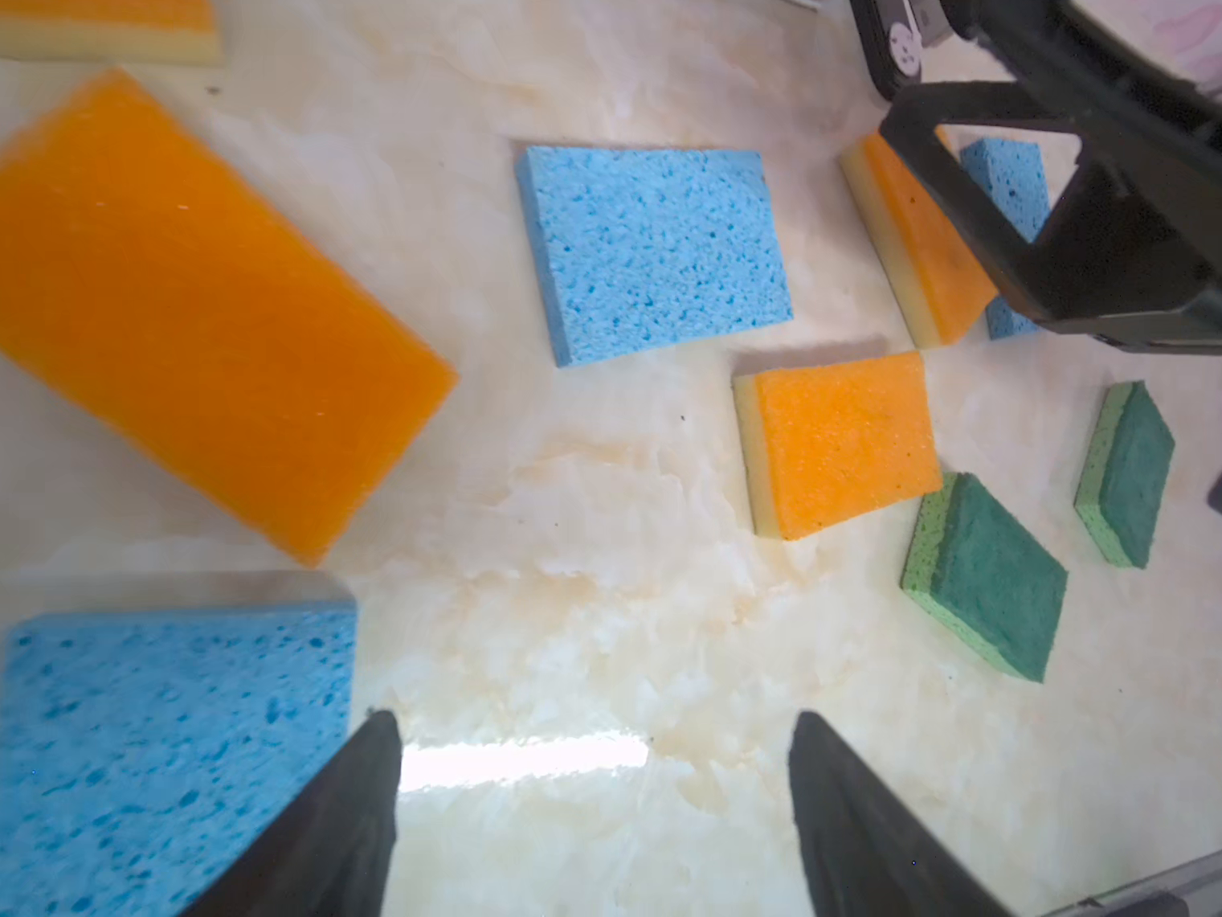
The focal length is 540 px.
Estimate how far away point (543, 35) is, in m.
0.217
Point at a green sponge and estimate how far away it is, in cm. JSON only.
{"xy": [982, 577], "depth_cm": 29.7}
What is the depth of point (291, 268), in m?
0.153
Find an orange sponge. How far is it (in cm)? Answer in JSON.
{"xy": [104, 251], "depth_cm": 13.4}
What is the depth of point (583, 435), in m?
0.213
